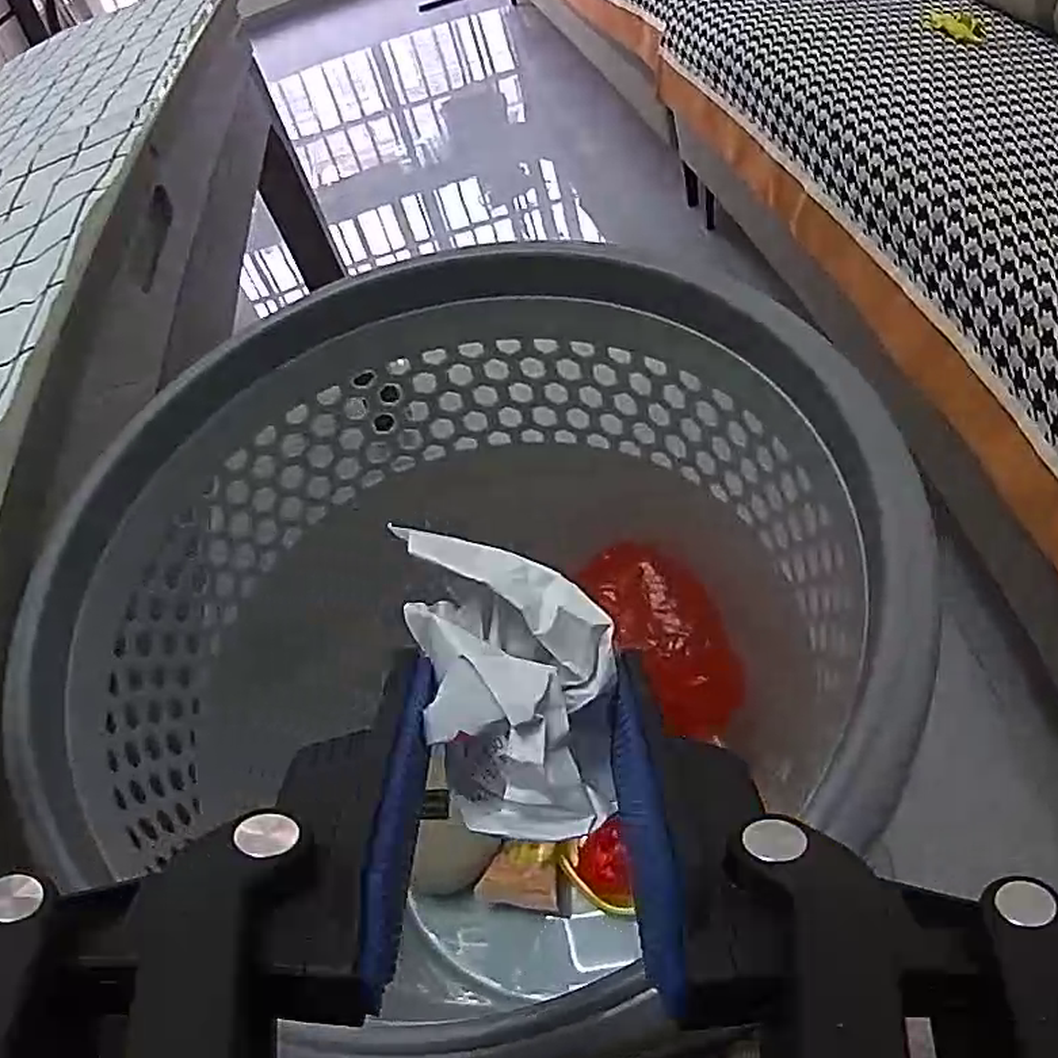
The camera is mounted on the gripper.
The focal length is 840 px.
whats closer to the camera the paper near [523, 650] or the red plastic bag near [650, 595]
the paper
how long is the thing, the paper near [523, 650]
44 mm
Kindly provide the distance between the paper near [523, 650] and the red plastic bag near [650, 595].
214 mm
